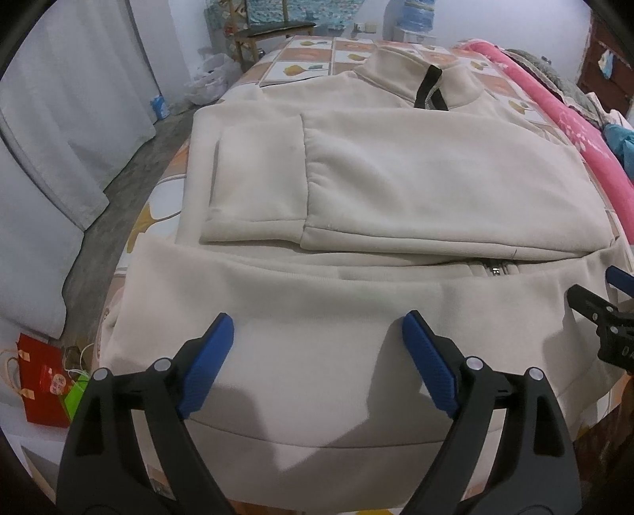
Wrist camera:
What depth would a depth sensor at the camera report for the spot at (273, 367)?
~0.105 m.
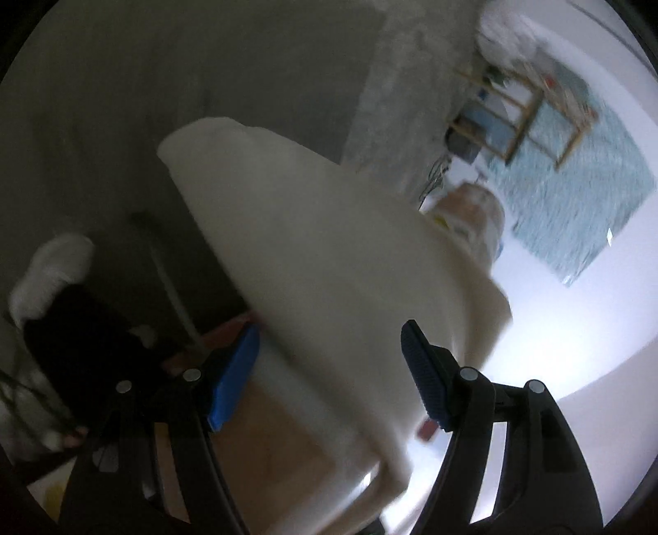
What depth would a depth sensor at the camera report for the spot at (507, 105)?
~1.137 m.
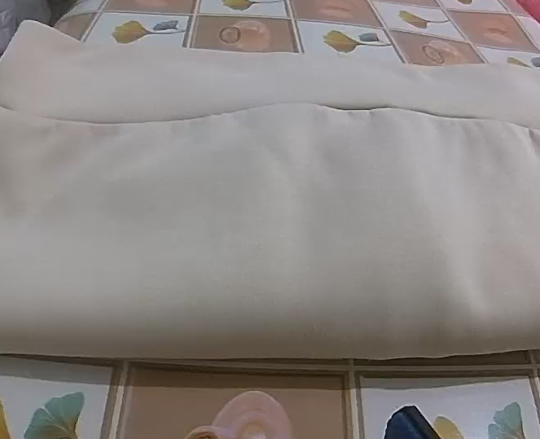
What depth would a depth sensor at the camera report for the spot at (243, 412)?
~0.194 m.
